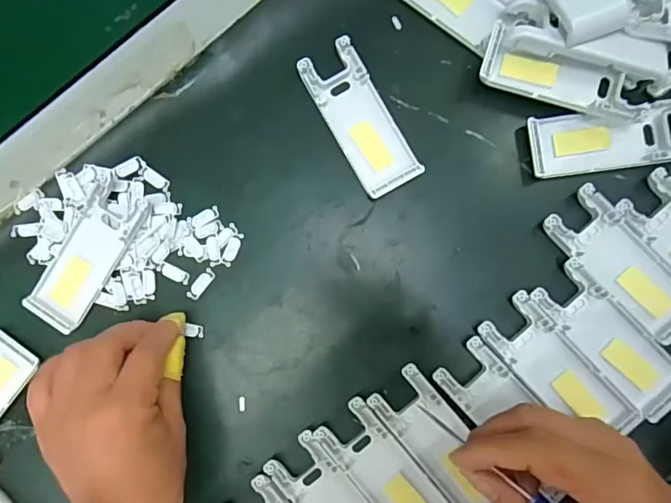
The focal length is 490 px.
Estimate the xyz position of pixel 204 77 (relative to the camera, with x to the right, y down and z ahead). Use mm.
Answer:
(-91, -120, 338)

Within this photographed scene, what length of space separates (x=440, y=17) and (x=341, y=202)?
0.142 metres

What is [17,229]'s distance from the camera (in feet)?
1.066

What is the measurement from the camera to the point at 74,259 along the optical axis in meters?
0.324

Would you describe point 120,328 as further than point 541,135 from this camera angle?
No

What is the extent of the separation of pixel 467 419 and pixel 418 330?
63 millimetres

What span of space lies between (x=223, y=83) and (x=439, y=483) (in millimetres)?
301

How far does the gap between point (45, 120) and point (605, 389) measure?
411mm

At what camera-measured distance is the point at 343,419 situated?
0.326 meters

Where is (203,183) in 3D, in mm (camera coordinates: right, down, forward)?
(-92, -47, 336)

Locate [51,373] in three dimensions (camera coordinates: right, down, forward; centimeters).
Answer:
(-16.4, 7.0, 26.8)

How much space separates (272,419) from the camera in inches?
12.82

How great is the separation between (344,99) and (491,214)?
4.96 inches

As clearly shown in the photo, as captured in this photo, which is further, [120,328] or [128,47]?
[128,47]

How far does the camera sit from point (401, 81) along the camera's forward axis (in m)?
0.347

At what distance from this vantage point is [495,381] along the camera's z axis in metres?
0.321

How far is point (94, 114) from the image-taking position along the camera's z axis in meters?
0.333

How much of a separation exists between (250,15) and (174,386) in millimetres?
254

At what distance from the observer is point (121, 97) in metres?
0.334

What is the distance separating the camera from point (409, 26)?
1.142 ft

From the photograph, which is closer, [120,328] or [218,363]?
[120,328]
